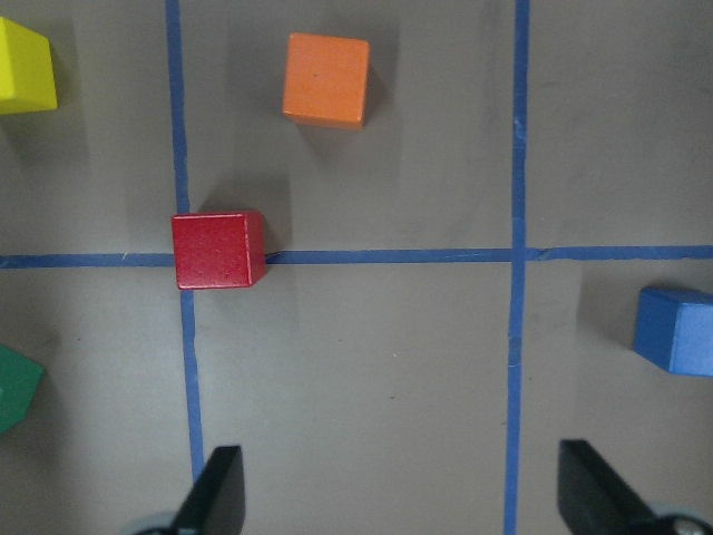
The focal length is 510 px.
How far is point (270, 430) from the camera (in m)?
0.402
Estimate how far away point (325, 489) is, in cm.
40.9
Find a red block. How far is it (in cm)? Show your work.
Pixel: (218, 247)
Endpoints: (217, 212), (221, 288)
Size in pixels = √((221 − 217)² + (288 − 212)²) = 76 px
Real size ≈ 4.9 cm
Depth = focal length × real size / size in pixels = 510 × 4.9 / 76 = 32.9 cm
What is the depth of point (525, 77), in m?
0.361
